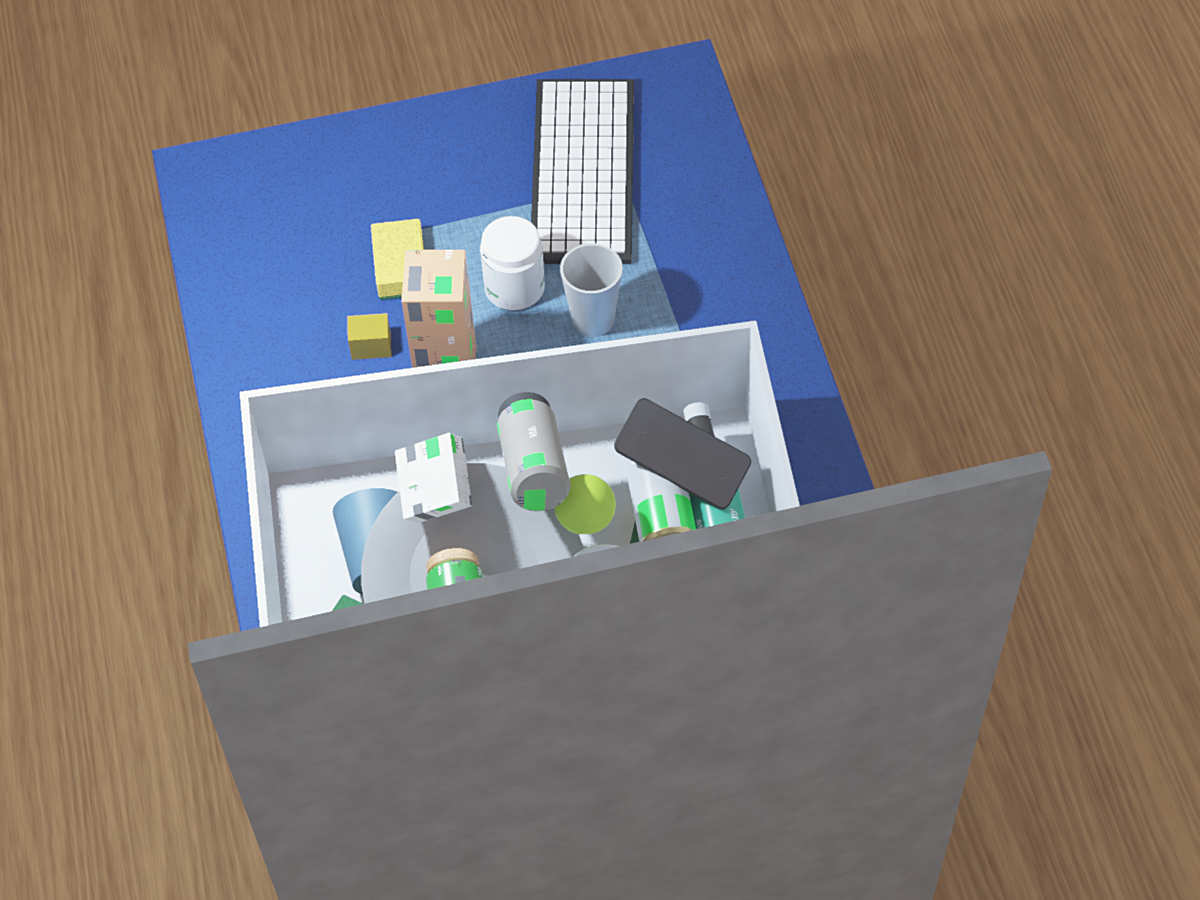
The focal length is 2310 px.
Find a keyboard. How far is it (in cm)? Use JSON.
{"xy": [583, 165], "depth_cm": 300.7}
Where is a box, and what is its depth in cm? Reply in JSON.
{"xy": [433, 478], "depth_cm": 258.4}
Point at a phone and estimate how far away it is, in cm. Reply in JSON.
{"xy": [682, 453], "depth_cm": 264.6}
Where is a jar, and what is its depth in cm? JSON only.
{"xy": [512, 263], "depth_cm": 281.9}
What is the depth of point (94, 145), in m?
4.02
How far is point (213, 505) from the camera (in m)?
3.62
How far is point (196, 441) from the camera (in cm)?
368.9
